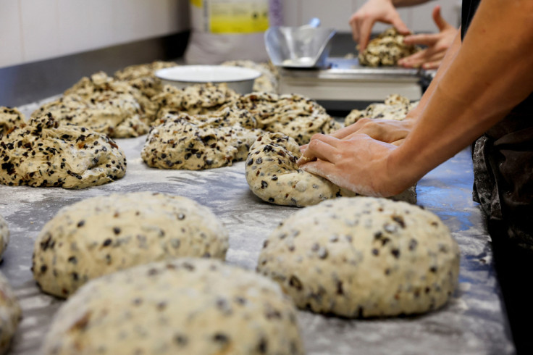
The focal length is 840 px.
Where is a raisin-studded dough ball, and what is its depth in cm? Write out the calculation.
Pixel: (363, 258)
Edges: (261, 253), (458, 262)
Span in the image = sqrt((458 - 261)**2 + (262 - 253)**2) = 197 px
Actual span ~ 21.3 cm
Distance from the camera = focal length * actual span / span in the image = 840 * 21.3 / 197 = 90.8 cm
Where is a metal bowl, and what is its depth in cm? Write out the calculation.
Pixel: (210, 76)
Edges: (156, 74), (258, 77)
Span in the image = sqrt((258 - 156)**2 + (77 - 74)**2) = 102 px
Actual span ~ 22.0 cm
Distance from the camera = focal length * actual span / span in the image = 840 * 22.0 / 102 = 181.2 cm
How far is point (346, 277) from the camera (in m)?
0.891
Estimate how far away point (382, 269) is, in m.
0.893
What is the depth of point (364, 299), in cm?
88.8
